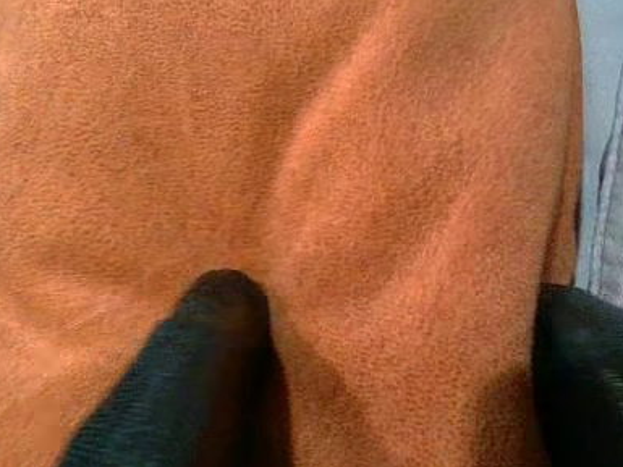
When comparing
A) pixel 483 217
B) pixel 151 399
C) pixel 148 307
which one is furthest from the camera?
pixel 148 307

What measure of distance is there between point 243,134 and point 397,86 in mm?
27

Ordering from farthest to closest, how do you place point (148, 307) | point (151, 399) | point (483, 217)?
point (148, 307) > point (483, 217) > point (151, 399)

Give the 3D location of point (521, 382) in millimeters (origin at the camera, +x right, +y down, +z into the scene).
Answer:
(27, 19, 83)

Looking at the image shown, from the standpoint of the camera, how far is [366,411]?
0.087 metres

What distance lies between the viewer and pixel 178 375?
0.072 metres

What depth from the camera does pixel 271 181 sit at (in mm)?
107

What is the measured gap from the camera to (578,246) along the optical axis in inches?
4.35

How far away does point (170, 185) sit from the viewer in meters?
0.112

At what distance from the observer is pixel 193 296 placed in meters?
0.097

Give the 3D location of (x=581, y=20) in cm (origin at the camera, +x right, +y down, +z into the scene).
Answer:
(5.4, -4.2, 12.9)

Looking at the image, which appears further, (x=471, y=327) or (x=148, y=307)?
(x=148, y=307)

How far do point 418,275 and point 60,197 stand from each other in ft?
0.213

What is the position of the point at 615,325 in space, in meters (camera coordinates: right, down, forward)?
(0.038, 0.012, 0.079)

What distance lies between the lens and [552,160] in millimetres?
95

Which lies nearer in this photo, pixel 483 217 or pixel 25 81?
pixel 483 217

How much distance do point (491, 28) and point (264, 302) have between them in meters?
0.053

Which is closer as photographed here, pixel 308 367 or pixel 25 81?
pixel 308 367

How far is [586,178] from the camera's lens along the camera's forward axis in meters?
0.118

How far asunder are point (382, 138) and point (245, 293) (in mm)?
31

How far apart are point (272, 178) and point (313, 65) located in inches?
0.74

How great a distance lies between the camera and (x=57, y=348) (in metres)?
0.111
